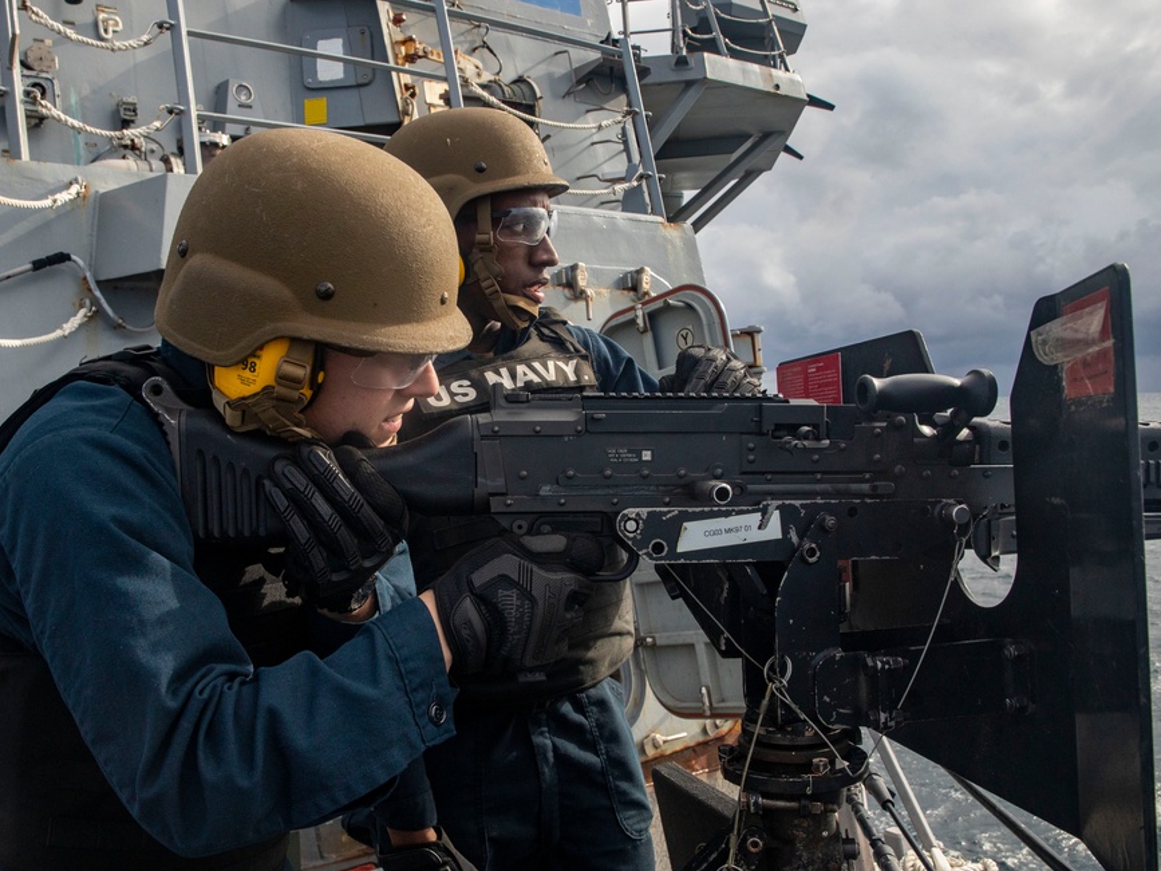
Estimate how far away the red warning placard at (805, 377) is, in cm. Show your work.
Endpoints: (776, 377), (842, 377)
Real size ≈ 17.9 cm
Size in pixels = 842 - 776 = 66 px
Focal length ≈ 950 px
Depth = focal length × real size / size in pixels = 950 × 17.9 / 66 = 257.7 cm
